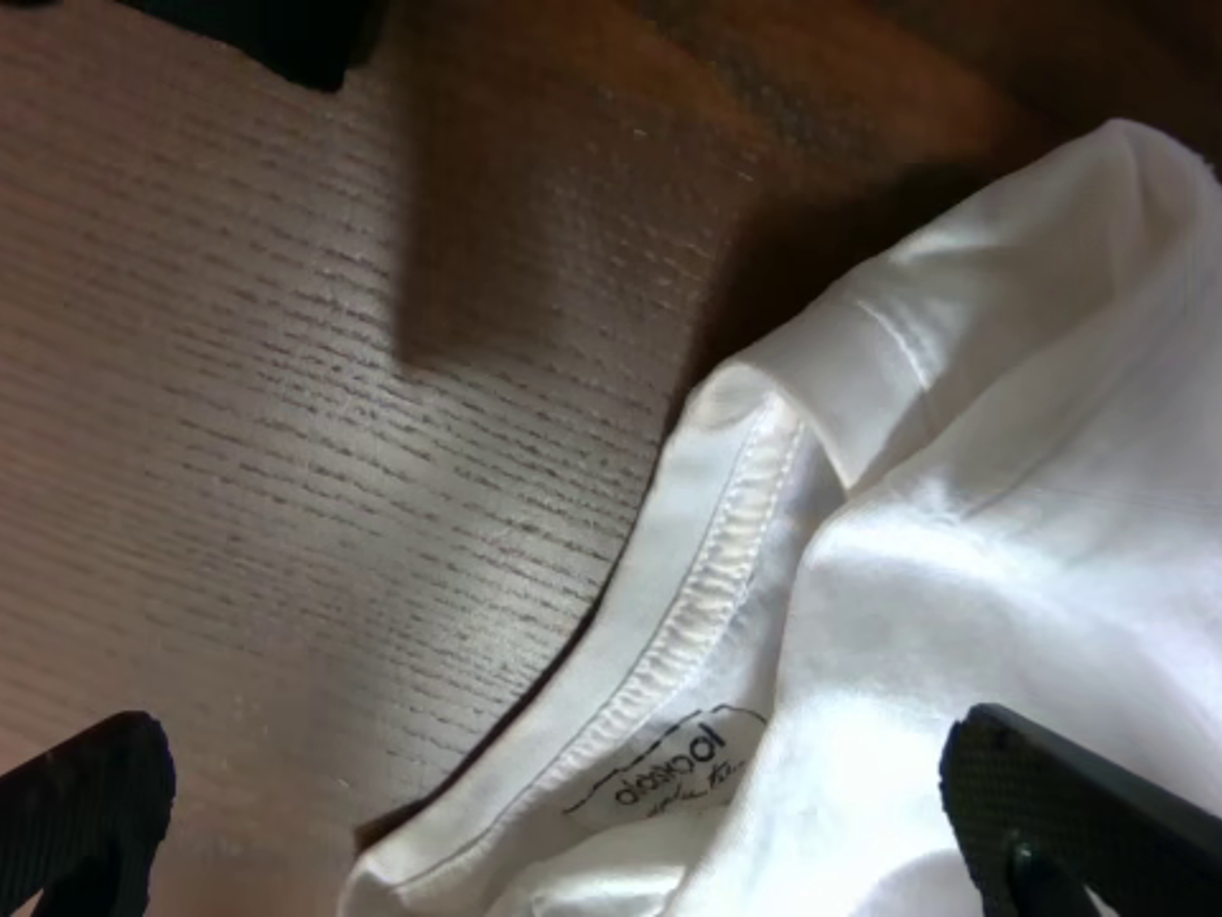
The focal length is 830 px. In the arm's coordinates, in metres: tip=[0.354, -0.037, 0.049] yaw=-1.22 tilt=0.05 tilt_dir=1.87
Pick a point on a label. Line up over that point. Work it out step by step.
Label: pixel (681, 775)
Spot straight below the gripper: (570, 501)
Offset right in the image ≈ 0.024 m
Offset up in the image ≈ -0.063 m
Image right, in the arm's axes = (cos(yaw), sin(yaw)) = (cos(-1.22), sin(-1.22)) = (0.344, -0.939)
Image up, in the arm's axes = (-sin(yaw), cos(yaw)) = (0.939, 0.344)
Move = offset right × image right + offset up × image up = 0.024 × (0.344, -0.939) + (-0.063) × (0.939, 0.344) = (-0.051, -0.044) m
Target = tip + move = (0.354, -0.037) + (-0.051, -0.044) = (0.303, -0.081) m
Distance to move = √((-0.051)² + (-0.044)²) = 0.067 m
Lined up before the move (within 0.02 m)? 0.067 ≥ 0.02, so no
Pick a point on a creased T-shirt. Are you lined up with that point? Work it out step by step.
Creased T-shirt: pixel (1006, 495)
Spot straight below the gripper: (570, 501)
Offset right in the image ≈ 0.062 m
Offset up in the image ≈ 0.018 m
Image right, in the arm's axes = (cos(yaw), sin(yaw)) = (cos(-1.22), sin(-1.22)) = (0.344, -0.939)
Image up, in the arm's axes = (-sin(yaw), cos(yaw)) = (0.939, 0.344)
Move = offset right × image right + offset up × image up = 0.062 × (0.344, -0.939) + 0.018 × (0.939, 0.344) = (0.038, -0.052) m
Target = tip + move = (0.354, -0.037) + (0.038, -0.052) = (0.392, -0.089) m
Distance to move = √(0.038² + (-0.052)²) = 0.064 m
Lined up (within 0.02 m)? 0.064 ≥ 0.02, so no
